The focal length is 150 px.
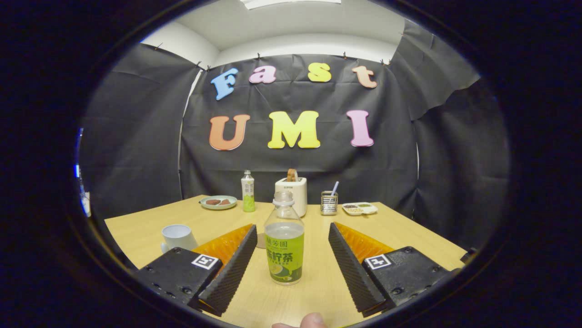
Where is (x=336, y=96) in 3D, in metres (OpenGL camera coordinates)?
(0.294, 0.569, -0.896)

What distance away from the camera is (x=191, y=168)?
3.061 feet

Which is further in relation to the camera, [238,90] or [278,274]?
[238,90]

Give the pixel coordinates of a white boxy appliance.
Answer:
[292, 188]

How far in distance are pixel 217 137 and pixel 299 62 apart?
3.227 feet

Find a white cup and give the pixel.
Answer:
(178, 237)

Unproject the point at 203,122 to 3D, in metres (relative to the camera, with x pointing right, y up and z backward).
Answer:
(-0.723, 0.406, -0.946)

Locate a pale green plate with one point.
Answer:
(218, 202)

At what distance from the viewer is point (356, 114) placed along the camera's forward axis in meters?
0.858

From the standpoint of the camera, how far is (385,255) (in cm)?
6.4

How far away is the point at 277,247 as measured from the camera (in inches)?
6.54

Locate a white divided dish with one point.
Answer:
(359, 208)

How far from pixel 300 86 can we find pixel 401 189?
109.0 cm

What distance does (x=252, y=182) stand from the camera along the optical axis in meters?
0.637

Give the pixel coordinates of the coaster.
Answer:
[260, 241]

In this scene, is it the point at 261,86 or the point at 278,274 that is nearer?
the point at 278,274

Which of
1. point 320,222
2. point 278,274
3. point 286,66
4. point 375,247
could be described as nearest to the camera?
point 375,247

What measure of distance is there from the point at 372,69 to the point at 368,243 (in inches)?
55.57

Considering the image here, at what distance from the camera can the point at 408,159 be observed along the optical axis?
767 mm

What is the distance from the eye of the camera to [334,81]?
904 mm

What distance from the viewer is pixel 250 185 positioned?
636mm

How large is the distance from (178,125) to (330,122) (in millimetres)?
1224

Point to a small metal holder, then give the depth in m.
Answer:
(328,203), 0.600 m
